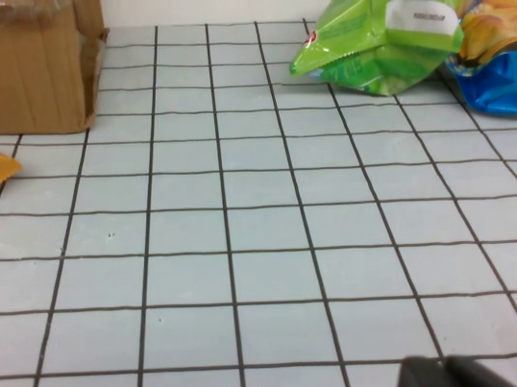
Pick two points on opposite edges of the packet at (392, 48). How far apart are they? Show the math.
Real span ≈ 10.5 cm
Edge pixels: (302, 48), (458, 48)
Apparent span = 458 - 302 = 156 px
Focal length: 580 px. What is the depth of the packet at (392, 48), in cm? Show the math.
Depth = focal length * real span / apparent span = 580 * 10.5 / 156 = 39.0 cm
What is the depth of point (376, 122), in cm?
43.4
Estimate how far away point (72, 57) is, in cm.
38.0
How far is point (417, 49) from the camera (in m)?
0.42
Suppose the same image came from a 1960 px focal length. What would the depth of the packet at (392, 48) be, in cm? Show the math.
Depth = focal length * real span / apparent span = 1960 * 10.5 / 156 = 131.9 cm
